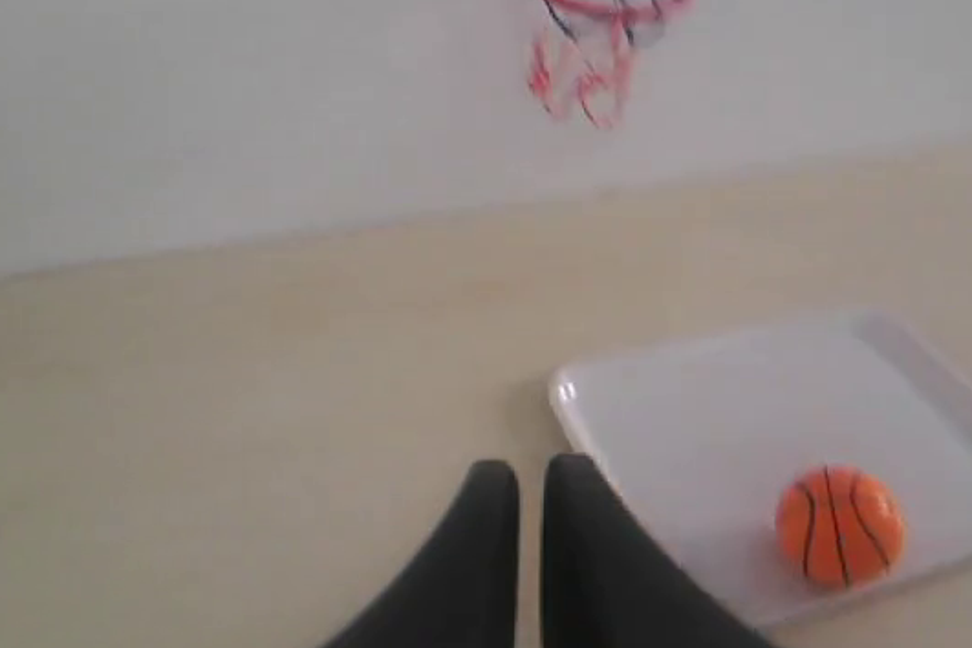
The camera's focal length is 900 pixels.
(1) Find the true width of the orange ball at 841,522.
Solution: About 6.0 centimeters.
